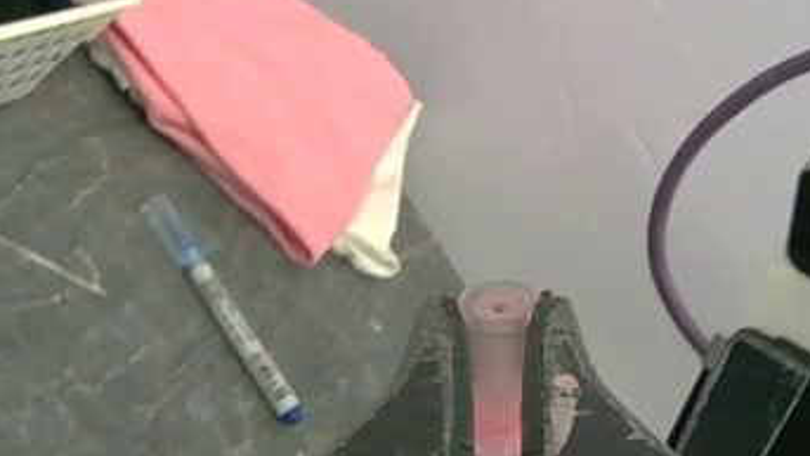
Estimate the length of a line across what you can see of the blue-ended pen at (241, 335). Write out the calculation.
Real span ≈ 13.8 cm
Edge pixels: (152, 200), (297, 421)
Span in pixels = √((297 − 152)² + (421 − 200)²) = 264 px
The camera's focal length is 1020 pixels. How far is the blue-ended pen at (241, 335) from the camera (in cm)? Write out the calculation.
Distance = focal length × real span ÷ span in pixels = 1020 × 13.8 ÷ 264 = 53.3 cm
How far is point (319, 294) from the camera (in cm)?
60.4
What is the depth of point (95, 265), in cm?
47.0
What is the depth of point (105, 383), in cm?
42.8
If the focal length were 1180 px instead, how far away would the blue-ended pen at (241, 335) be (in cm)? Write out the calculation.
Distance = focal length × real span ÷ span in pixels = 1180 × 13.8 ÷ 264 = 61.7 cm
